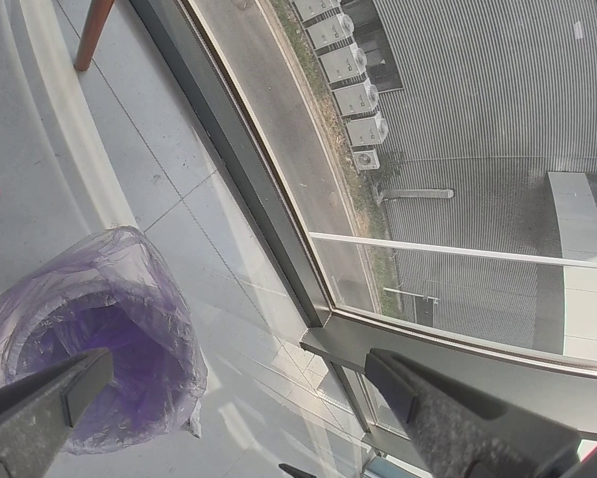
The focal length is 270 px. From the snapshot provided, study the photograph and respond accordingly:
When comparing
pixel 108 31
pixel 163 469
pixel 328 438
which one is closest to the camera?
pixel 108 31

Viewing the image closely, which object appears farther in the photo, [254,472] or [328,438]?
[328,438]

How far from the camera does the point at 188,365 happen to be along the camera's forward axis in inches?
11.37

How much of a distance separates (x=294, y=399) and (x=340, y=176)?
92.0 centimetres

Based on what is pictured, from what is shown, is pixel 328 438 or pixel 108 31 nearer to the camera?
pixel 108 31

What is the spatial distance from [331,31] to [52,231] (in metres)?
0.65

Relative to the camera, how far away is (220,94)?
536mm

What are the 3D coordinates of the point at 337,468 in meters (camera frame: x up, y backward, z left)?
(-1.727, -1.775, -0.385)

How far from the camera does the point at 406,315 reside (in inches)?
33.56

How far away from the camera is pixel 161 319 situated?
0.27 meters

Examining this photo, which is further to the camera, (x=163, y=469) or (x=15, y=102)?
(x=163, y=469)

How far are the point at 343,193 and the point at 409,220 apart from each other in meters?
0.16

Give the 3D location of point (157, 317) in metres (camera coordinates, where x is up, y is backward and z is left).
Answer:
(-0.088, -0.264, 0.148)

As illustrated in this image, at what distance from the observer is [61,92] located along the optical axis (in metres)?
0.32

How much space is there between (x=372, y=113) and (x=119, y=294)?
0.54m

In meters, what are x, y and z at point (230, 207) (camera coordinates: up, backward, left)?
(0.080, -0.669, 0.168)

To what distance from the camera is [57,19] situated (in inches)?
10.75

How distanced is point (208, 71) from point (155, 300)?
1.617ft

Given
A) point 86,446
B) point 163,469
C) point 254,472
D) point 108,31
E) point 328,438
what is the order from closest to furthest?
point 86,446, point 108,31, point 163,469, point 254,472, point 328,438

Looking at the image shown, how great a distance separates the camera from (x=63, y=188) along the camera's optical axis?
35.3cm

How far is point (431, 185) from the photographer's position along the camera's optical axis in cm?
59.6

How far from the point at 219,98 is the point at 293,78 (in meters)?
0.17

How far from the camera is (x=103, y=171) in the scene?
40.9cm
